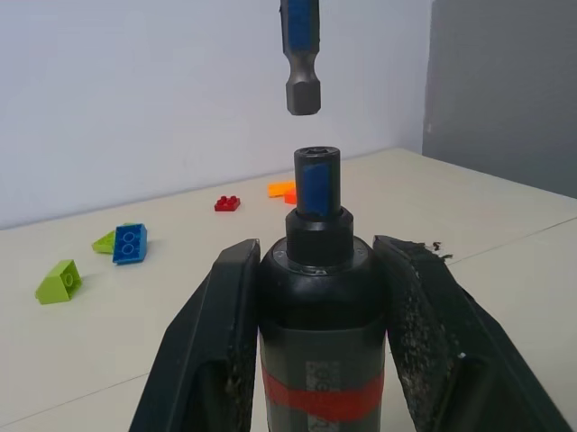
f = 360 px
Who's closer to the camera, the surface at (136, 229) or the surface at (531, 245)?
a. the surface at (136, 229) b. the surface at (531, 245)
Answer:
b
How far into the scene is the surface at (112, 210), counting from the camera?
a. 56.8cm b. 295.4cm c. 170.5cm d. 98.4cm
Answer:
a
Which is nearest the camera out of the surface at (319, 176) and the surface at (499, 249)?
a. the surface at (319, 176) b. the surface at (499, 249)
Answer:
a
